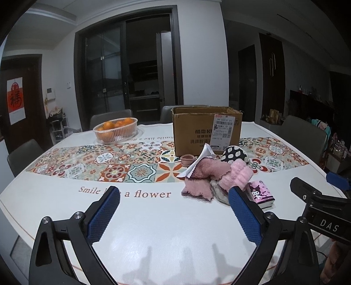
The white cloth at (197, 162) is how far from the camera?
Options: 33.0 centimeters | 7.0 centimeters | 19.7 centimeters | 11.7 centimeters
33.0 centimeters
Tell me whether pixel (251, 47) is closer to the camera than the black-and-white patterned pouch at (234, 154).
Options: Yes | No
No
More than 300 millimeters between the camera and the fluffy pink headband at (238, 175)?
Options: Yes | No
No
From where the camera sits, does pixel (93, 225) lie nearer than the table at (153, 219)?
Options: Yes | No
Yes
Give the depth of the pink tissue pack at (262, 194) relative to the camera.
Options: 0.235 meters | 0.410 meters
0.235 meters
